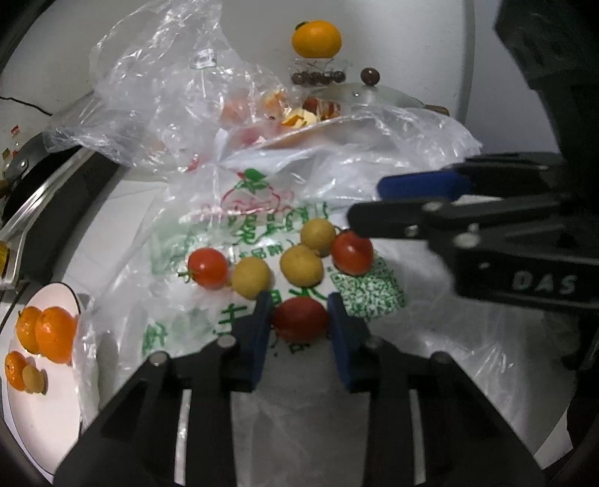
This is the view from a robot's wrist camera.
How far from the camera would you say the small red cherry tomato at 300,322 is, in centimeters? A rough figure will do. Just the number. 11
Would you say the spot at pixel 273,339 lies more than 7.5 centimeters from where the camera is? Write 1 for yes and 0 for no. 1
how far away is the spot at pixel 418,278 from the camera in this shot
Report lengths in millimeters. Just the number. 143
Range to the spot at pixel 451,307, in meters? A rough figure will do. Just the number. 0.12
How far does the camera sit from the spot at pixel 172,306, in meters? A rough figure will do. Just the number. 0.14
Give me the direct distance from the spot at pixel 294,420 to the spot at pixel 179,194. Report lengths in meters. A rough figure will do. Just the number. 0.18
